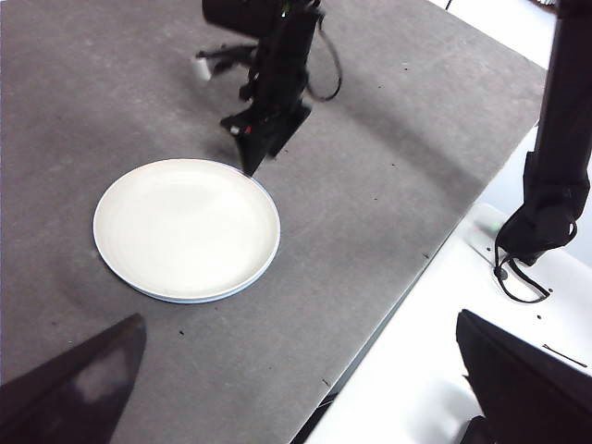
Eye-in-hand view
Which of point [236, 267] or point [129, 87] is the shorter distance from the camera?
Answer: point [236, 267]
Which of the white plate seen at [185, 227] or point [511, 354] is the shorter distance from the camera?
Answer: point [511, 354]
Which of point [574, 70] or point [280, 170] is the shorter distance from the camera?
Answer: point [574, 70]
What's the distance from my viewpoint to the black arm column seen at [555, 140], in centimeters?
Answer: 47.6 cm
